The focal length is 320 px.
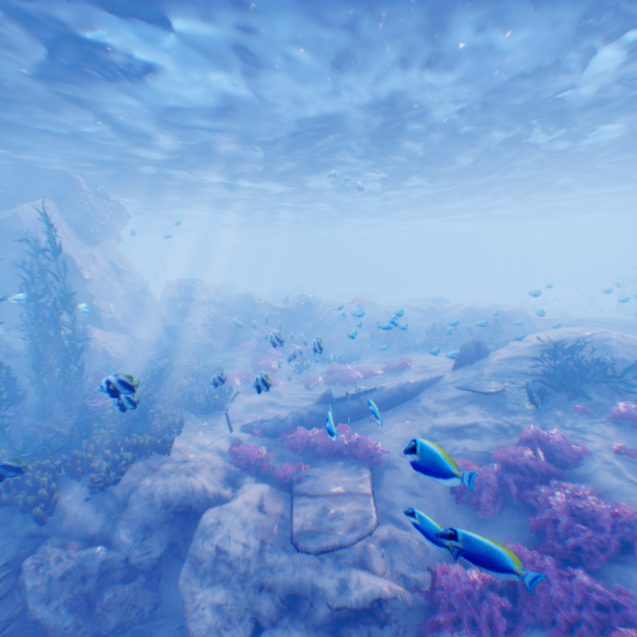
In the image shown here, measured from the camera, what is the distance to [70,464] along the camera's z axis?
28.4 feet

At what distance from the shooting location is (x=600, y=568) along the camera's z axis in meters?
5.73

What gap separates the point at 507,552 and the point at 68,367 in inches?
561

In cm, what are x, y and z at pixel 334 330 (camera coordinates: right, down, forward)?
(128, 97, 2478)

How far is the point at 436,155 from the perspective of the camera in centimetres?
1991

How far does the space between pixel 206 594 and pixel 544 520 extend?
714cm

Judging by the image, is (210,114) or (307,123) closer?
(210,114)

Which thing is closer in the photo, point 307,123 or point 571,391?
point 571,391

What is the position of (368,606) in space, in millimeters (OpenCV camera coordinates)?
(987, 5658, 6254)

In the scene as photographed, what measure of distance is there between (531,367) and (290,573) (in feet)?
33.8

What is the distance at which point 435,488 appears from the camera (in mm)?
8453

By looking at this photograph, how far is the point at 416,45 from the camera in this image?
9.84 metres

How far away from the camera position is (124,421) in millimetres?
11242

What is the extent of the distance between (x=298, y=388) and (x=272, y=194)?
754 inches

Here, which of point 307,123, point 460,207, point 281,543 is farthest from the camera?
point 460,207

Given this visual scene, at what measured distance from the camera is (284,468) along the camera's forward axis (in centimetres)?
955

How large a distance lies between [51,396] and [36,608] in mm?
9695

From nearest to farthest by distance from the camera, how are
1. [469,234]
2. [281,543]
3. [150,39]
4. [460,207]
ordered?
[281,543] → [150,39] → [460,207] → [469,234]

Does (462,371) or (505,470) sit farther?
(462,371)

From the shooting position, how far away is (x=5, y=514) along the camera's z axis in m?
7.82

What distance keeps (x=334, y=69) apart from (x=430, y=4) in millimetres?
3493

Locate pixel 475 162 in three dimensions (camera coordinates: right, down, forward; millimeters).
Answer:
(10620, -10553, 21578)

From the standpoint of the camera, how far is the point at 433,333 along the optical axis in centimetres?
2133
